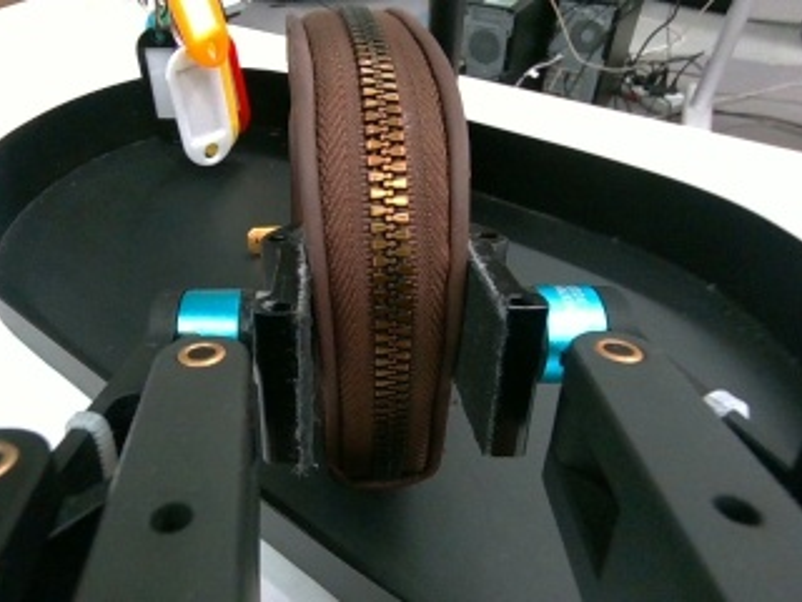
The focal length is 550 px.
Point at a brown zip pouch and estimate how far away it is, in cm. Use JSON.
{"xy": [377, 116], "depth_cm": 9.0}
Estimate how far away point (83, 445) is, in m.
0.066
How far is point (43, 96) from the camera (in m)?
0.319
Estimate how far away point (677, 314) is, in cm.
16.8
